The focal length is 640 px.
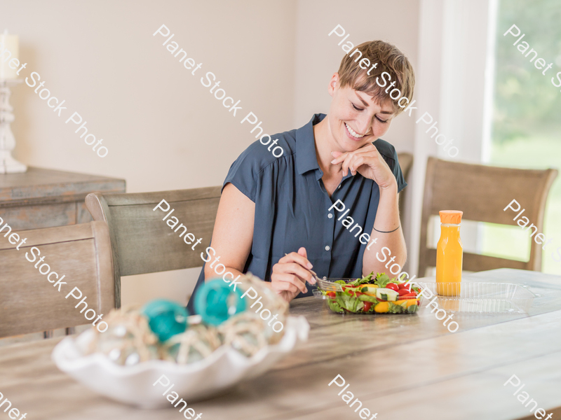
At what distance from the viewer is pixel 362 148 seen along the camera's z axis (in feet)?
5.03

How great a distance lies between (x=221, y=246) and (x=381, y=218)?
1.30 ft

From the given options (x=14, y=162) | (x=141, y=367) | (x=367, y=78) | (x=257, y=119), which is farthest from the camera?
(x=257, y=119)

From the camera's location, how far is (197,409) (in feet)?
2.42

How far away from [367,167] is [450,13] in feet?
4.33

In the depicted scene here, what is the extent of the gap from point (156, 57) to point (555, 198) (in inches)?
67.6

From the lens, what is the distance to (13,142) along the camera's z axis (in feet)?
7.32

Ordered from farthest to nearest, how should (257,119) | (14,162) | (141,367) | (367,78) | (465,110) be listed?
(257,119), (465,110), (14,162), (367,78), (141,367)

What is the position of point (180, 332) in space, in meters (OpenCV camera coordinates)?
(-0.11, 0.13, 0.70)

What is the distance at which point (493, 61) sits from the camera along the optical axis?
2565 mm

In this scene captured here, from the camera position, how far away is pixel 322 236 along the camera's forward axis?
5.07 feet

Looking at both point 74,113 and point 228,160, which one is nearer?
point 74,113

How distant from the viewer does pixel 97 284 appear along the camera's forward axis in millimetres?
1204

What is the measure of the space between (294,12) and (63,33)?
48.0 inches

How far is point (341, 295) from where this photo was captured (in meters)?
1.16

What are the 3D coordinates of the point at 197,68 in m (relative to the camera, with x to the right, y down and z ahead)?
(-0.37, -0.64, 2.89)

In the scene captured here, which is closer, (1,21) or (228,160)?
(1,21)

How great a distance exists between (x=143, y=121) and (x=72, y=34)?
0.45 metres

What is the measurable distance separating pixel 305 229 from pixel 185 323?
2.75 ft

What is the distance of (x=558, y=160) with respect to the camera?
240cm

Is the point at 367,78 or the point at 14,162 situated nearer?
the point at 367,78

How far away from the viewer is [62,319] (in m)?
1.16

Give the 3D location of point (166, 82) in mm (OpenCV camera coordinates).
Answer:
(-494, -552, 2805)
